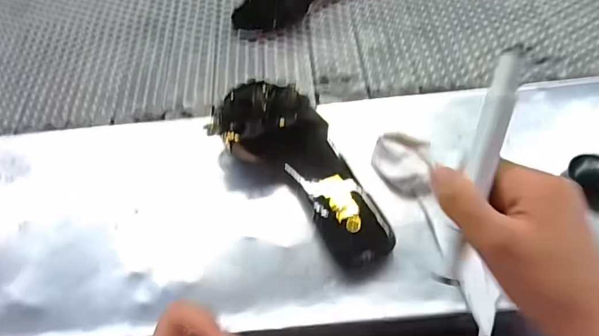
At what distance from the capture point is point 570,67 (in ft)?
1.910

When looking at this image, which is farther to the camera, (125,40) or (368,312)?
(125,40)

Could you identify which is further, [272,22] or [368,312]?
[272,22]

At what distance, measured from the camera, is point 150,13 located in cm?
68.3

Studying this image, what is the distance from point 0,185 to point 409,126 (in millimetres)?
460

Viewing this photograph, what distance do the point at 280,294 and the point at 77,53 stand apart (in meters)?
0.479

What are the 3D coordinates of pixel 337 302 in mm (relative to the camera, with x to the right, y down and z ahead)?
(34, 122, 409)

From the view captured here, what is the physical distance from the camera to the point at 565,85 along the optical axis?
0.508 meters

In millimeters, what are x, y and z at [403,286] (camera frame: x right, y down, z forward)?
(94, 107, 410)

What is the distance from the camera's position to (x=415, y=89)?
571mm

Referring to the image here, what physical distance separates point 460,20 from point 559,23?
131 millimetres

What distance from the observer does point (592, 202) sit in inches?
18.36

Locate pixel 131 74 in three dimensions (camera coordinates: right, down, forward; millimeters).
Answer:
(-232, -129, 613)

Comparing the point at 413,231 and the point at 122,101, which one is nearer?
the point at 413,231

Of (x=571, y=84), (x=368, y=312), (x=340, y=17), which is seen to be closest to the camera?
(x=368, y=312)

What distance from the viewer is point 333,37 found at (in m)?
0.627

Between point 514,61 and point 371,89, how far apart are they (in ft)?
0.995

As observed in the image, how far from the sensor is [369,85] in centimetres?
57.3

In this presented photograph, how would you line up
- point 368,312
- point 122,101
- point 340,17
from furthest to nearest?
point 340,17
point 122,101
point 368,312

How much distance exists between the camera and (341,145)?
509mm

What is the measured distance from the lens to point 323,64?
23.47 inches

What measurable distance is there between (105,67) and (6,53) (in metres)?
0.167

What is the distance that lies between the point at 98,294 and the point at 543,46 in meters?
0.612
